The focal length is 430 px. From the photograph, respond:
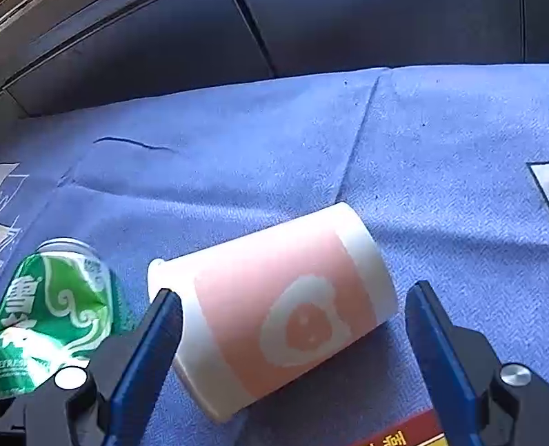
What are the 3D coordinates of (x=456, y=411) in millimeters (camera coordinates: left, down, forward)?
(-38, 41, 78)

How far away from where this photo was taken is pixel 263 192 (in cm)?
25.5

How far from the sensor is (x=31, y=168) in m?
0.428

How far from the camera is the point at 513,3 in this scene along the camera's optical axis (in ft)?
1.552

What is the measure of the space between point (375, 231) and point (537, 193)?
0.275 feet

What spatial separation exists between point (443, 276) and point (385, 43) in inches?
17.41

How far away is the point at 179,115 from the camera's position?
1.169ft

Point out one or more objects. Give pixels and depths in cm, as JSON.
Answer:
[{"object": "toppled paper cup", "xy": [281, 325], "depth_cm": 14.6}]

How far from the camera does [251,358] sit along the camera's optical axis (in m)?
0.145

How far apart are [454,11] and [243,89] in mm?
355

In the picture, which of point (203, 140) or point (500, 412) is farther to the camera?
point (203, 140)

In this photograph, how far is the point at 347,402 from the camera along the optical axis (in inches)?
6.67

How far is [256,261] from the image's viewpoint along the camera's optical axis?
15.5 centimetres

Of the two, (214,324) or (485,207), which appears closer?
(214,324)

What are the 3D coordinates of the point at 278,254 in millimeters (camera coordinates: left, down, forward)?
(-2, 11, 155)

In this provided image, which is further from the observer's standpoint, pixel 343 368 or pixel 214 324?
pixel 343 368

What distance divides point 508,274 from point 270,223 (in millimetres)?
131

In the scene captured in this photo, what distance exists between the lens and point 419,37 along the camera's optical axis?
51.9cm
